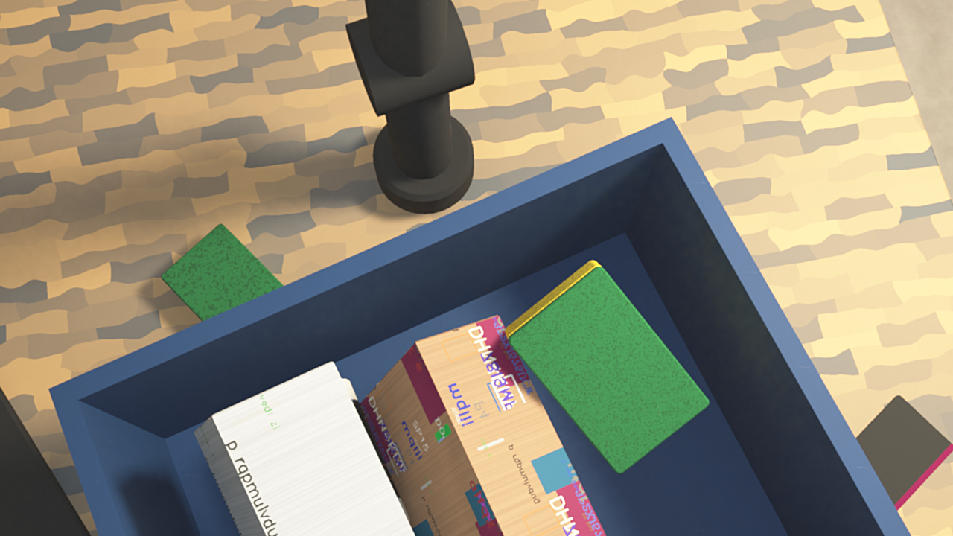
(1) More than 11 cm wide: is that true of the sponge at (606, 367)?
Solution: No
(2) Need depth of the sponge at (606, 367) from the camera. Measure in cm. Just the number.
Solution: 59.1
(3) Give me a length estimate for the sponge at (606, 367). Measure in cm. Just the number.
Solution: 10.9
